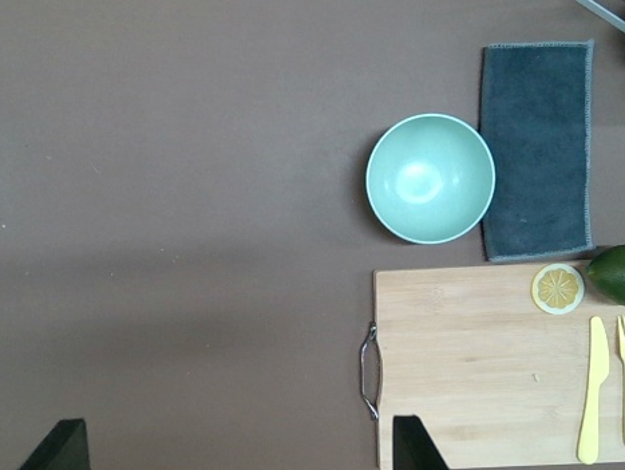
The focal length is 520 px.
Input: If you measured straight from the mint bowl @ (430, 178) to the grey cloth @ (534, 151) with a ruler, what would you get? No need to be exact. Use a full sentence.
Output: A straight line from the mint bowl @ (430, 178) to the grey cloth @ (534, 151) would be 0.12 metres long.
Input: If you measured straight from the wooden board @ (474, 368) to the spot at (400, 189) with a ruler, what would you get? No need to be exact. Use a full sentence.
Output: A straight line from the wooden board @ (474, 368) to the spot at (400, 189) would be 0.22 metres long.
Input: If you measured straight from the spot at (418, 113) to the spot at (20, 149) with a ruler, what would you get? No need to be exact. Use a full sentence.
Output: A straight line from the spot at (418, 113) to the spot at (20, 149) would be 0.45 metres long.
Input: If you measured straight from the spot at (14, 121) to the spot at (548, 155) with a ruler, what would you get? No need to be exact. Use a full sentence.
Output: A straight line from the spot at (14, 121) to the spot at (548, 155) would be 0.60 metres long.
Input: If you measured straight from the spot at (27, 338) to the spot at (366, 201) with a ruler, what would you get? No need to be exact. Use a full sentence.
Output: A straight line from the spot at (27, 338) to the spot at (366, 201) would be 0.42 metres long.
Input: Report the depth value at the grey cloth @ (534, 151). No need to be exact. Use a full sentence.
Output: In this image, the depth of the grey cloth @ (534, 151) is roughly 0.60 metres.
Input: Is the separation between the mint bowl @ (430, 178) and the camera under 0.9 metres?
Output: yes
